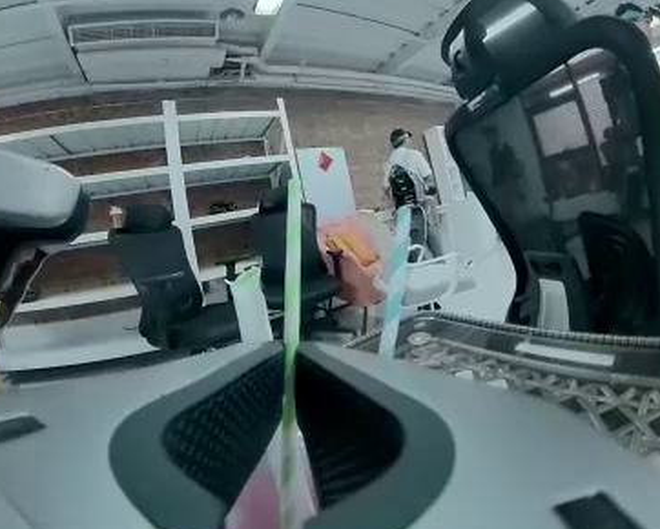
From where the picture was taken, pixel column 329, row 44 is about 8.1 feet away.
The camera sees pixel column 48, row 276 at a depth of 5.6 feet.
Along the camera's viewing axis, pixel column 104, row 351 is 6.7 feet out.
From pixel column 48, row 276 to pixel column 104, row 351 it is 2.7 feet.
